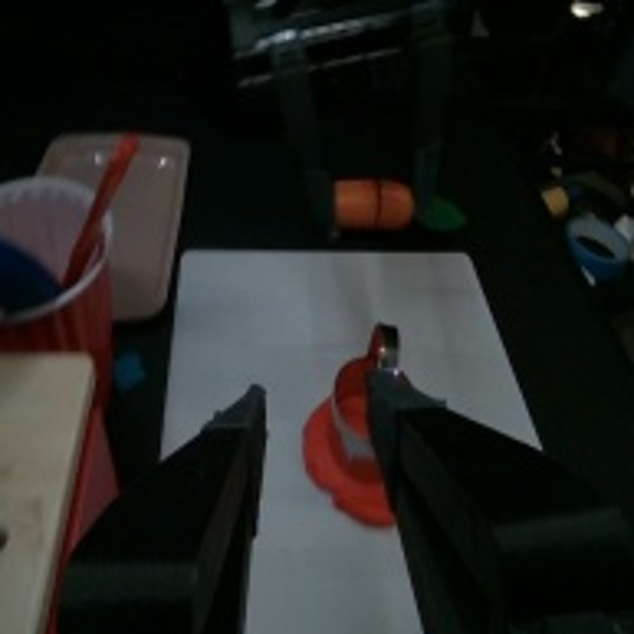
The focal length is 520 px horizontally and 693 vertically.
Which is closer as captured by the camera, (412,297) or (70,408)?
(70,408)

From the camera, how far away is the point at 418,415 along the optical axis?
0.369 feet

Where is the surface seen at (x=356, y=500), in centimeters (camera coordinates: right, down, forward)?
(2.5, 8.7, 32.4)

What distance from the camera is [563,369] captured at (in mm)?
418

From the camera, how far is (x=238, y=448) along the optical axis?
10.2cm

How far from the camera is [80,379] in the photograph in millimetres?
236

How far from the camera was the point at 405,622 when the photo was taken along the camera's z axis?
290mm

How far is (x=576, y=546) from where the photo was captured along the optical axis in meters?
0.073

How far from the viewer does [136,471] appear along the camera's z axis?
330mm

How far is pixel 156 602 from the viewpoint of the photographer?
6.9 centimetres

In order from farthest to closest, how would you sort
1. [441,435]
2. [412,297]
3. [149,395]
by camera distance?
[412,297], [149,395], [441,435]

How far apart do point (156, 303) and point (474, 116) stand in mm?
457

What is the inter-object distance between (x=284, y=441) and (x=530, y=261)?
11.45 inches

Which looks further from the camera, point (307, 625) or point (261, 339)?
point (261, 339)

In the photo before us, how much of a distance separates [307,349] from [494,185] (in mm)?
294

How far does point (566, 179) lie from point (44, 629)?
34.39 inches

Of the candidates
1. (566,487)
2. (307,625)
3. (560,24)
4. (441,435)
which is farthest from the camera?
(560,24)

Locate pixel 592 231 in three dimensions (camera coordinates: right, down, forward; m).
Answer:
(0.408, -0.095, 0.761)

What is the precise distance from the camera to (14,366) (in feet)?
0.774

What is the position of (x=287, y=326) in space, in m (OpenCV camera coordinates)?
(-0.024, 0.006, 0.416)

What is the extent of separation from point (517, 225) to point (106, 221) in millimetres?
407
